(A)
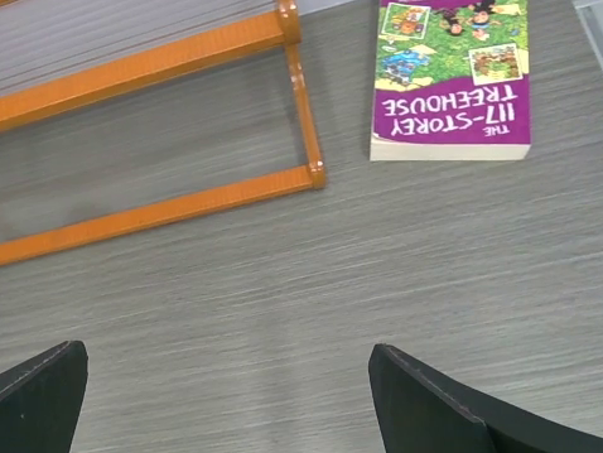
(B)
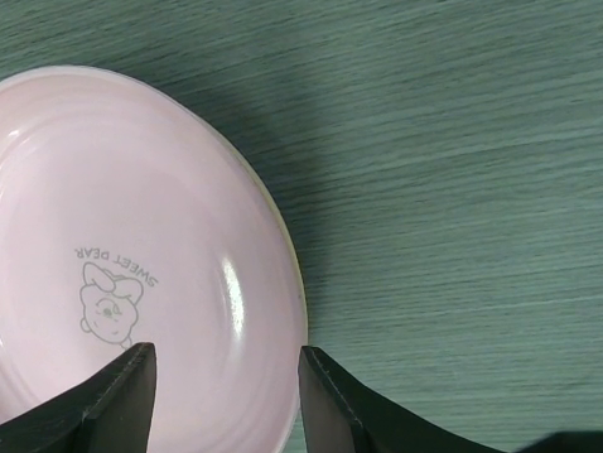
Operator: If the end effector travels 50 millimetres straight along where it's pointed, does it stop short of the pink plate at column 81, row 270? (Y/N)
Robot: Y
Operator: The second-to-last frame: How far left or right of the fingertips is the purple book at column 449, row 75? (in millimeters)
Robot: Around 192 millimetres right.
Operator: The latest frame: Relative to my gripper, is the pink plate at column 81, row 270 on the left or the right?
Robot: I'd say left.
